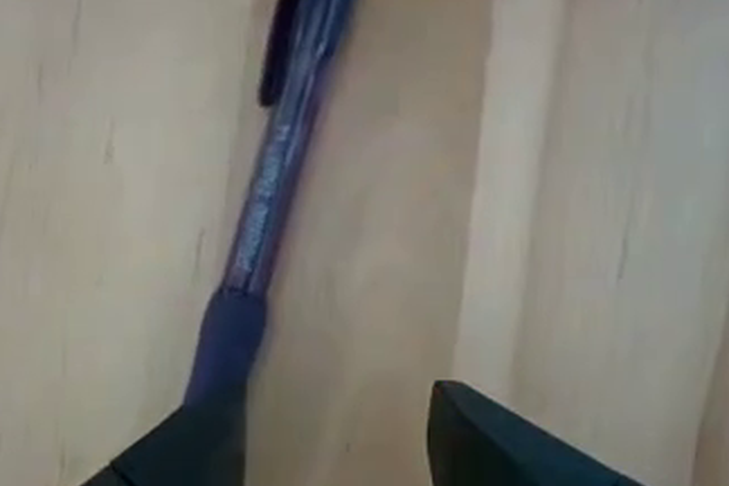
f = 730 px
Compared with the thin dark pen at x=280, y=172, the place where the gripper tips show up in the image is lower.
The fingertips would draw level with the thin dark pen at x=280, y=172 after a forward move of 3.4 cm.
